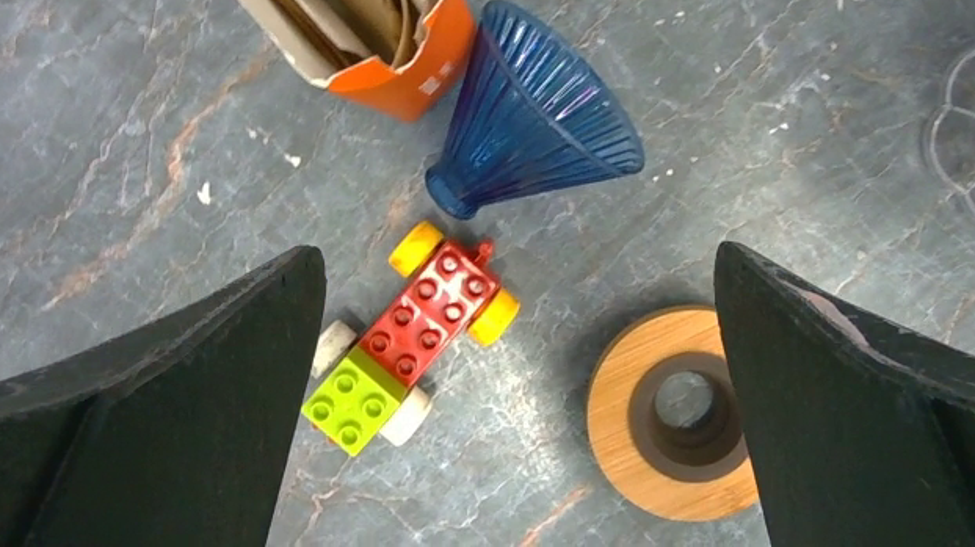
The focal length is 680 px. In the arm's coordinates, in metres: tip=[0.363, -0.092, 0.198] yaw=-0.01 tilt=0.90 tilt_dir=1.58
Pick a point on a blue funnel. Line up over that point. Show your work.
Blue funnel: pixel (544, 138)
Where the gripper would land: (528, 215)
Offset right in the image ≈ 0.008 m
Offset up in the image ≈ 0.033 m
Image right, in the arm's axes = (cos(yaw), sin(yaw)) = (cos(-0.01), sin(-0.01)) = (1.000, -0.010)
Image up, in the arm's axes = (-sin(yaw), cos(yaw)) = (0.010, 1.000)
Move = offset right × image right + offset up × image up = 0.008 × (1.000, -0.010) + 0.033 × (0.010, 1.000) = (0.008, 0.033) m
Target = tip + move = (0.363, -0.092) + (0.008, 0.033) = (0.371, -0.059) m
Length of the move = √(0.008² + 0.033²) = 0.034 m
Lined up before moving (within 0.02 m)? 0.034 ≥ 0.02, so no
